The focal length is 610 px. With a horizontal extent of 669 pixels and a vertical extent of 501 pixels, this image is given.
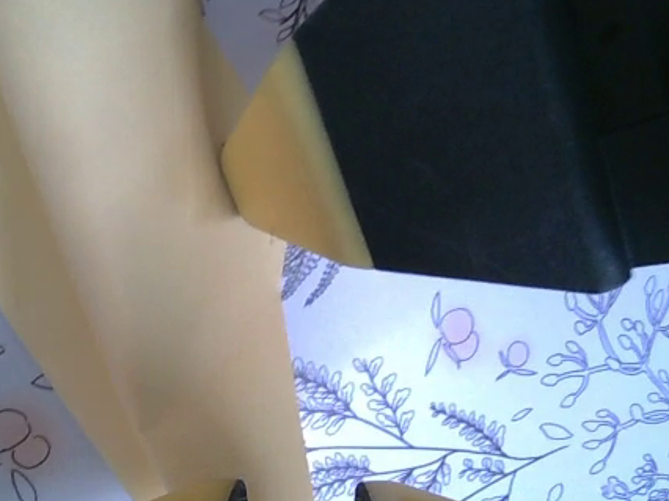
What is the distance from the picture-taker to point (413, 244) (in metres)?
0.089

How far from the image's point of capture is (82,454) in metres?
0.113

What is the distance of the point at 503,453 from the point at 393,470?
3.2 centimetres

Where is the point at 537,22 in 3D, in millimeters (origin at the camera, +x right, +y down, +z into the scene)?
(24, -27, 77)

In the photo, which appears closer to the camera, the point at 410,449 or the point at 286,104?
the point at 286,104

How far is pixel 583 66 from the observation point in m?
0.078

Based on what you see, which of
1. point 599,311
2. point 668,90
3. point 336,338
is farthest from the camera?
point 599,311

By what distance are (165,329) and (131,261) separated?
0.049 feet

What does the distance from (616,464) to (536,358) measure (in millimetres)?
45

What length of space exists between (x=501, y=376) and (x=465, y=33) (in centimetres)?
10.0

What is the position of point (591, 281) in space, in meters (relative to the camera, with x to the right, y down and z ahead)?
(0.033, 0.004, 0.082)

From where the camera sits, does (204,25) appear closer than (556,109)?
No

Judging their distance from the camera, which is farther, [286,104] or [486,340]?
[486,340]

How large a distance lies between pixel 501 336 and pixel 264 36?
0.091 metres

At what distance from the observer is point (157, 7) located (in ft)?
0.369

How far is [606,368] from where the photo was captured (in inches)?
6.74

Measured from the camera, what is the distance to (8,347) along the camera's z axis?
0.353 ft

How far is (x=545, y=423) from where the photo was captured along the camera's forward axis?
162mm

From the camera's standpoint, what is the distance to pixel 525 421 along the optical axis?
0.524 feet

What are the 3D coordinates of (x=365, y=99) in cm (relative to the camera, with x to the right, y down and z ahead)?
(0.4, -2.1, 8.6)

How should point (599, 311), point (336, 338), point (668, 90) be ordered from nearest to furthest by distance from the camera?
point (668, 90), point (336, 338), point (599, 311)

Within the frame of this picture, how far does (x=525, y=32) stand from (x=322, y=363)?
0.081 m

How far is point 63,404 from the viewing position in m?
0.112
